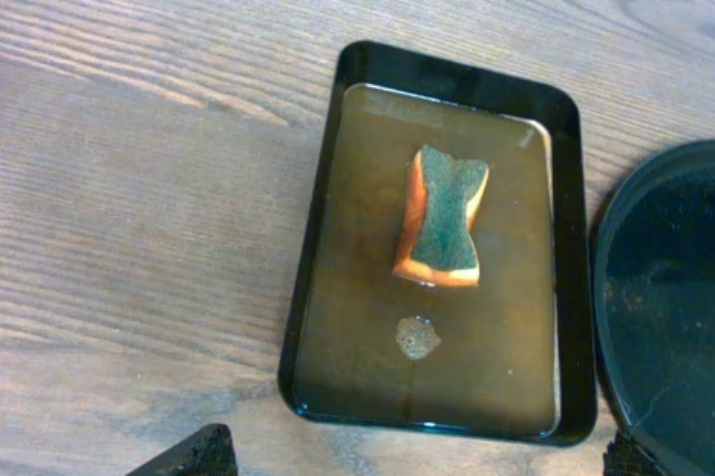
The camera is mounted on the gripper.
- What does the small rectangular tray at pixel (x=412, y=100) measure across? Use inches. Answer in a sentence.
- The small rectangular tray at pixel (x=412, y=100) has a width of 7.5 in.
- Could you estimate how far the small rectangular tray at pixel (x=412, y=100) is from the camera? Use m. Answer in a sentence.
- The small rectangular tray at pixel (x=412, y=100) sits 0.393 m from the camera.
